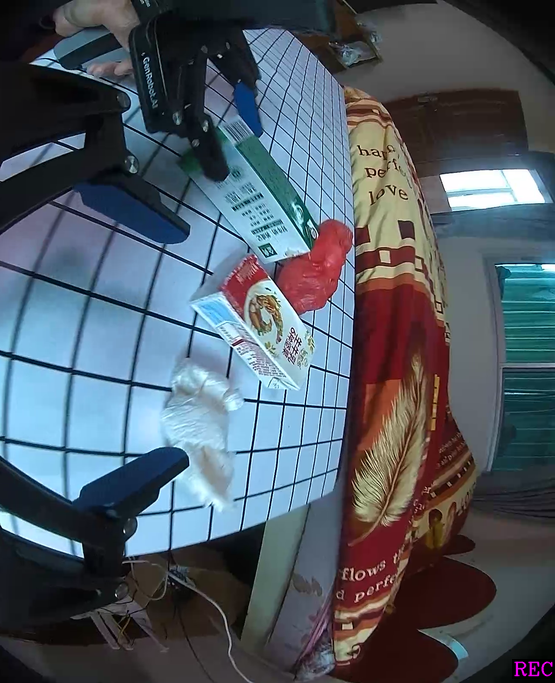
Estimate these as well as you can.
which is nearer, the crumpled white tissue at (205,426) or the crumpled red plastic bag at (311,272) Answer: the crumpled white tissue
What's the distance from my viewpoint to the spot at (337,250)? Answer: 21.5 centimeters
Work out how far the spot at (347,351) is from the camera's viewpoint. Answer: 37.0 centimeters
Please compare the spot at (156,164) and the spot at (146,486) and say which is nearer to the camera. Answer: the spot at (146,486)
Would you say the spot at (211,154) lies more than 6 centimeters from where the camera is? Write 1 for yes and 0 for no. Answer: 1
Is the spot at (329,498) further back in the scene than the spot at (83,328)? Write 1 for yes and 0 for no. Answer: 1
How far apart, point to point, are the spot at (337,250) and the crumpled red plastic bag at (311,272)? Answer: 3.4 centimeters
